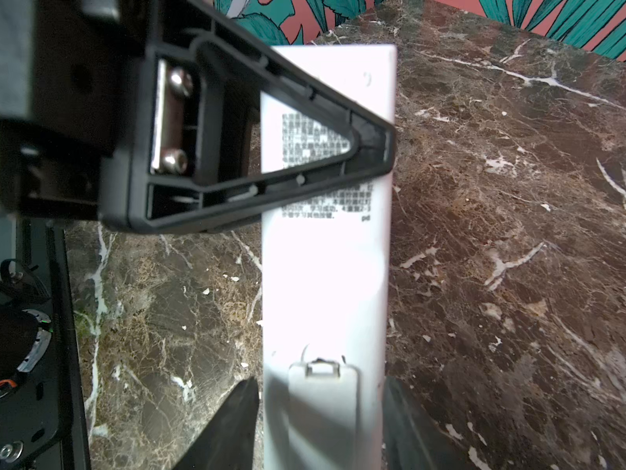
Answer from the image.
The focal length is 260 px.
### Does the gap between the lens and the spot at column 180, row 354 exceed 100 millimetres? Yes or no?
Yes.

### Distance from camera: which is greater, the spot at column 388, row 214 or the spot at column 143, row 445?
The spot at column 143, row 445.

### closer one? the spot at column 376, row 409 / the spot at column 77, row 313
The spot at column 376, row 409.

